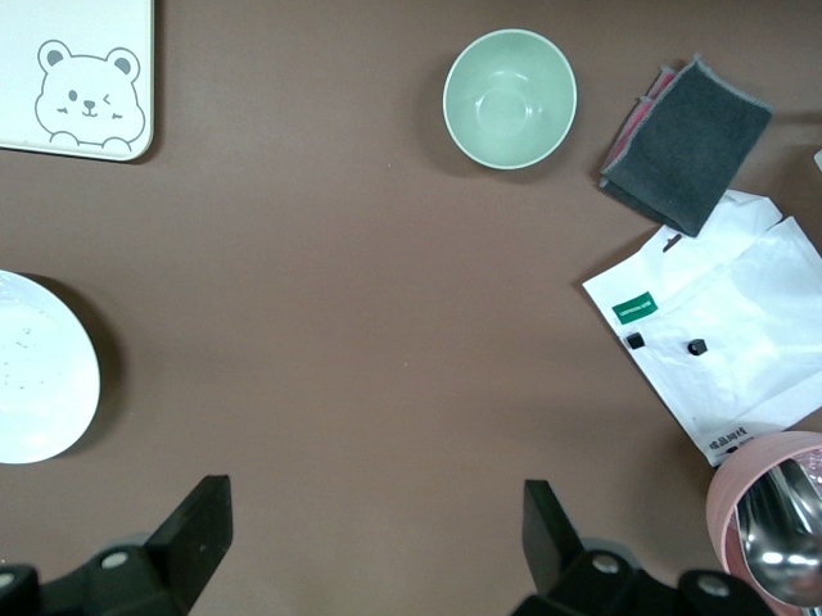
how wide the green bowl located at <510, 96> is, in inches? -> 4.8 inches.
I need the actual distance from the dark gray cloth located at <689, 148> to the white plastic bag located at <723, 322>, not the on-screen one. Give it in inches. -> 7.5 inches.
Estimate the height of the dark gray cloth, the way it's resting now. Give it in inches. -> 0.9 inches.
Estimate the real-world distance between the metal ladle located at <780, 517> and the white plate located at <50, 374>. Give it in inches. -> 32.1 inches.
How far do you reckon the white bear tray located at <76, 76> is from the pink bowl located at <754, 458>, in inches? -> 31.5 inches.
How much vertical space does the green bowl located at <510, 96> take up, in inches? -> 1.9 inches.
